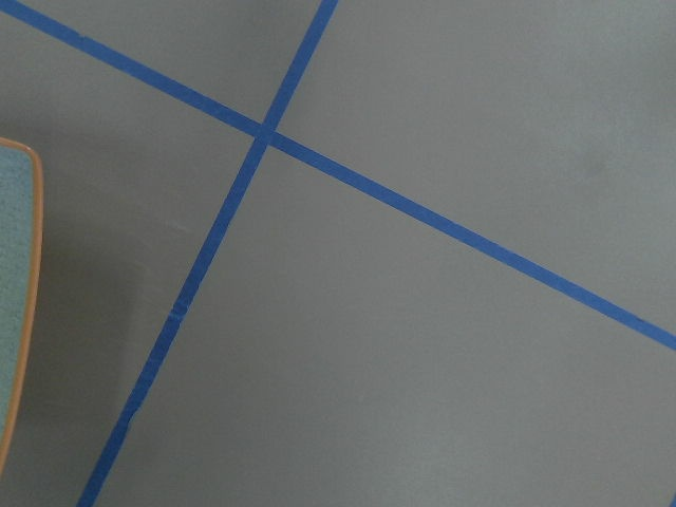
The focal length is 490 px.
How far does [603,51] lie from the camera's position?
1.156ft

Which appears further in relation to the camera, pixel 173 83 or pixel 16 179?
pixel 173 83

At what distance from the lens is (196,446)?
0.338 metres

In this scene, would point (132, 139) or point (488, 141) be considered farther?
point (488, 141)

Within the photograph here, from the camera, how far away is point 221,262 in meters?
0.334

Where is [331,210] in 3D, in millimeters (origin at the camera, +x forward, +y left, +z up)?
(339, 5, 31)

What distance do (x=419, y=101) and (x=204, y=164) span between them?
154 mm

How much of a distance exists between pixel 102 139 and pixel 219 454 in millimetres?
227

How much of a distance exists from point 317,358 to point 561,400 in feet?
0.604

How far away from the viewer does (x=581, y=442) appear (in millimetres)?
365

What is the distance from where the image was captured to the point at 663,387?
0.370m

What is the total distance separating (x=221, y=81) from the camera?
0.328 metres

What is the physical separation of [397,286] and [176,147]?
178 millimetres

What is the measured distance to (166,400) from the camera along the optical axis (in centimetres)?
33.4

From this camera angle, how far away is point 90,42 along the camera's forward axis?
1.046 feet

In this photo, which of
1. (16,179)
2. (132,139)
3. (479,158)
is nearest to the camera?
(16,179)

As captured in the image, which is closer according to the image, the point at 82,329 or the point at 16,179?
the point at 16,179

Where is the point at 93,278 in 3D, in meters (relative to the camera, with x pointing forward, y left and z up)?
(0.326, 0.163, -0.015)

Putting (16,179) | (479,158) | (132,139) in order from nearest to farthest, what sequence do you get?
(16,179), (132,139), (479,158)

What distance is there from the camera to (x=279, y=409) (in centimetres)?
34.2

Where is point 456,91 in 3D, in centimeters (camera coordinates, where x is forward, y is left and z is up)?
(34.4, -8.3, 11.5)

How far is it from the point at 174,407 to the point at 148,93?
0.694 ft

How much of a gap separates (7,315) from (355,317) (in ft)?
0.686
